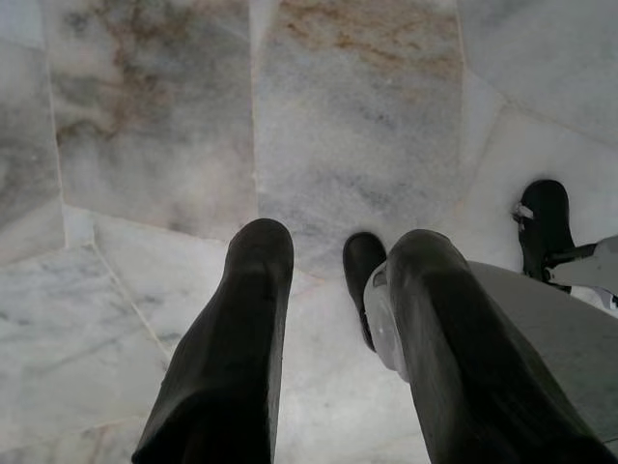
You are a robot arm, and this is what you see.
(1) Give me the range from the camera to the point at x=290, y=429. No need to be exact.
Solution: 0.67 m.
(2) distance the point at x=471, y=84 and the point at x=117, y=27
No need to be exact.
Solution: My estimate is 0.55 m.
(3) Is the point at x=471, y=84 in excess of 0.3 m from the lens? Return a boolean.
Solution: true
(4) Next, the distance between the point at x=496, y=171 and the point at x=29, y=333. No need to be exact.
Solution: I get 0.82 m.
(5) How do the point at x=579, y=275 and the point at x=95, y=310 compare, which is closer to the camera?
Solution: The point at x=579, y=275, it seems.
